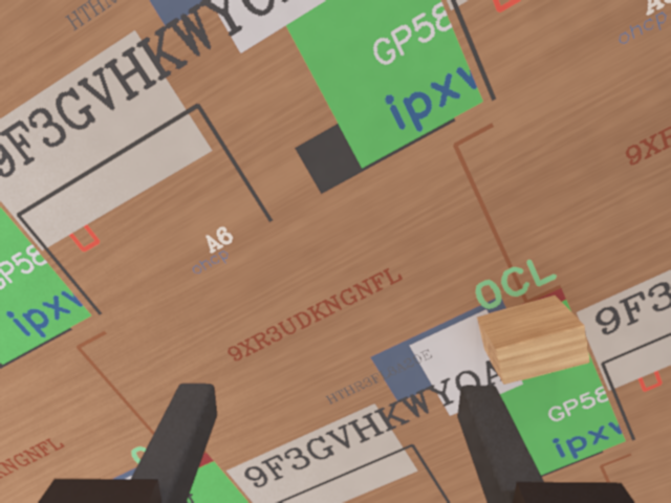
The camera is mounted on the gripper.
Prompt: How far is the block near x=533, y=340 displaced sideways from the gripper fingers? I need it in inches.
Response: 3.9 right

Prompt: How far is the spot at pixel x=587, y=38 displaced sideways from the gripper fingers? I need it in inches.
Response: 4.6 right

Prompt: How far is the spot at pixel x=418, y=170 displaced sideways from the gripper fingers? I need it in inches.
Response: 1.6 right

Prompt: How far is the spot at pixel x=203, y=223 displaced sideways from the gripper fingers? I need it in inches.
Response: 2.8 left

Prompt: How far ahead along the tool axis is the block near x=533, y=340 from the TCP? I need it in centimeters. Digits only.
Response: 9.9

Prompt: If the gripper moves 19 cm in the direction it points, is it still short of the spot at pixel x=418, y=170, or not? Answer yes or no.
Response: No.

